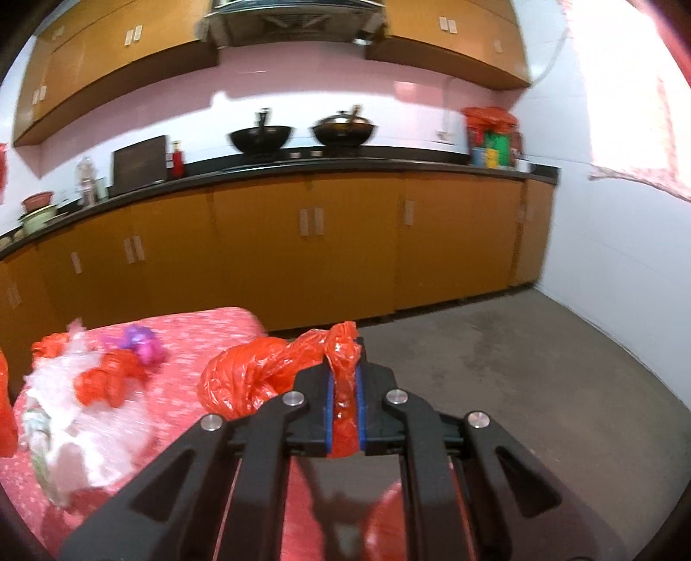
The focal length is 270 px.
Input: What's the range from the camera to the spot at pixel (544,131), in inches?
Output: 46.8 in
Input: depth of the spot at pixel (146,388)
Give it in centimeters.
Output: 28.5 cm
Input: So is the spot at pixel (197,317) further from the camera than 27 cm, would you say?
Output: Yes
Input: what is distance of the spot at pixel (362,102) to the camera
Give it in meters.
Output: 1.345 m
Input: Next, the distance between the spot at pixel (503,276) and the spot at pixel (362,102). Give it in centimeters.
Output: 136.5 cm
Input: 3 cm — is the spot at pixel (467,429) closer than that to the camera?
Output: No
